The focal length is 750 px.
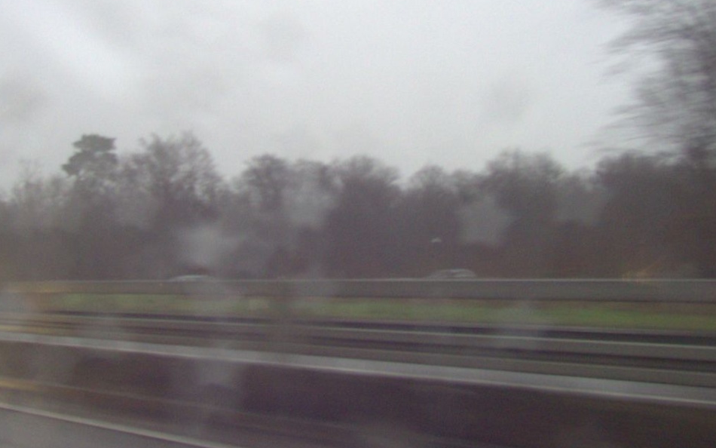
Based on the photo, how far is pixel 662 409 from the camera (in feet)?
23.4

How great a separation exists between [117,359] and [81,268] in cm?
6689

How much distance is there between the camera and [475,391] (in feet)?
25.5

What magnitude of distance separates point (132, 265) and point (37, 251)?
10431 millimetres

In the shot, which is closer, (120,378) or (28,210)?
(120,378)

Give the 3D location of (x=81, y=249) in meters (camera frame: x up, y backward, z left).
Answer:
(-2.44, -73.28, 27.95)

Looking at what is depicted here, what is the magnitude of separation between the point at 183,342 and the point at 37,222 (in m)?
70.1

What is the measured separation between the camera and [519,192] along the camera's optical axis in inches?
279

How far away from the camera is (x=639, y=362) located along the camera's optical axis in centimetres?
640

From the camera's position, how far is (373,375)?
9147 mm

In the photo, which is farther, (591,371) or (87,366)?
(87,366)

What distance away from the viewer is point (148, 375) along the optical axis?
9.00m

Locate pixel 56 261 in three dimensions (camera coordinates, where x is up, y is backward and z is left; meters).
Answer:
(-3.58, -72.66, 30.37)

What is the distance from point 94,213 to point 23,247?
7.96 m

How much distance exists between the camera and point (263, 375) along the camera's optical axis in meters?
8.92

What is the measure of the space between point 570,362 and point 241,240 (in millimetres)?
64407

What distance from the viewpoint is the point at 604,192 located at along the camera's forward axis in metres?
6.93

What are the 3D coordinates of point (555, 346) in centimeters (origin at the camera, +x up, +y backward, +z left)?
(-103, -673, -169)

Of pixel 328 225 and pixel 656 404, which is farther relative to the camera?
pixel 328 225

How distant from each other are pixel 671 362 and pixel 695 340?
34 cm

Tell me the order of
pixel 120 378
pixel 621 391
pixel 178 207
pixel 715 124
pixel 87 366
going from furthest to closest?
pixel 178 207
pixel 715 124
pixel 87 366
pixel 120 378
pixel 621 391

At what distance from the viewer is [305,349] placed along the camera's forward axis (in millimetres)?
8159

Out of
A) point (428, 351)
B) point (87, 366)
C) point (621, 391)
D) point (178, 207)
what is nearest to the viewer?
point (621, 391)
